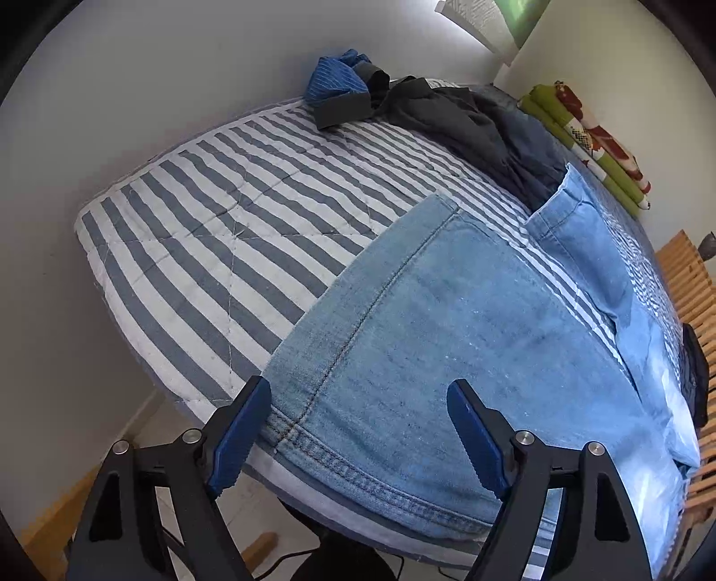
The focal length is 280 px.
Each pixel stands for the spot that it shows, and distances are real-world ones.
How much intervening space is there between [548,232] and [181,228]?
0.369 m

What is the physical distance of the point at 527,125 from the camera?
0.884ft

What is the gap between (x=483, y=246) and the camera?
23.4cm

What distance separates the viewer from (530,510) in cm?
4.1

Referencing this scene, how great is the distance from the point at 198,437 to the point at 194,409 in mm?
62

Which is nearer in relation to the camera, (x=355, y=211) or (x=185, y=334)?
(x=185, y=334)

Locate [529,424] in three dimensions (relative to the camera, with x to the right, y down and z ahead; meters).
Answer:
(0.125, 0.089, 0.159)

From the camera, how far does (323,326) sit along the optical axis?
0.516 feet

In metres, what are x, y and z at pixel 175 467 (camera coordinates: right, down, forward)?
(-0.051, 0.045, 0.053)

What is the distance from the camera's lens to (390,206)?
0.227 metres

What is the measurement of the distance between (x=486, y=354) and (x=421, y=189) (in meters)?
0.172

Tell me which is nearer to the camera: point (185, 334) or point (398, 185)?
point (185, 334)

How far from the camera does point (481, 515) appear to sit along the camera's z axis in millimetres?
116

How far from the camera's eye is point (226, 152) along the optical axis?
0.699 feet

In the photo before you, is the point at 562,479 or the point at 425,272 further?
the point at 425,272

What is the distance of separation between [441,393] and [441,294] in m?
0.073

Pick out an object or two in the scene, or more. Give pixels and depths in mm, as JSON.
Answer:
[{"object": "blue garment", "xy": [340, 81], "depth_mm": 219}, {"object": "striped bedspread", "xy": [215, 233], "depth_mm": 170}]

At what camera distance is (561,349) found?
0.668ft
